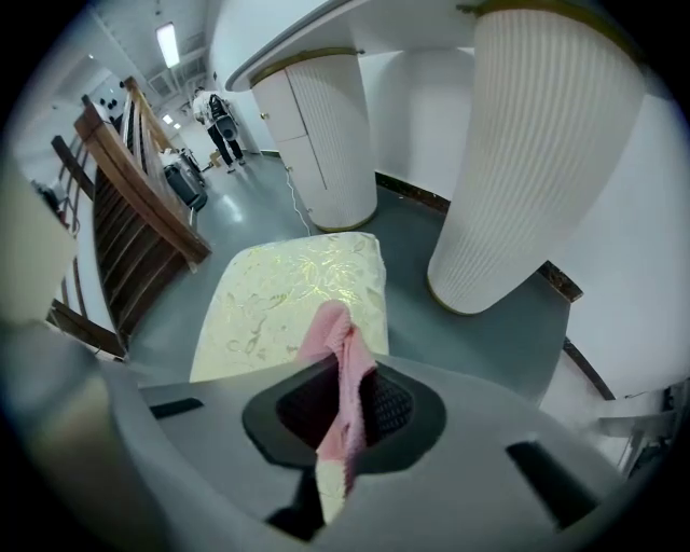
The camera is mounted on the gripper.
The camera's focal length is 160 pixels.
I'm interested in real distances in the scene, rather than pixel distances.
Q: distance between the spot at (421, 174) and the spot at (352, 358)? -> 0.927m
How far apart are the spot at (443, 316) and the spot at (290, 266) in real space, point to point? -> 0.549m
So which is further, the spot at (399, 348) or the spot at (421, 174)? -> The spot at (421, 174)
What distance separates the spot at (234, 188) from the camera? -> 1.661m
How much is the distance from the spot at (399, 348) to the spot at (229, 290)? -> 0.507m
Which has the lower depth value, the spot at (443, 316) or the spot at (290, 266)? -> The spot at (290, 266)
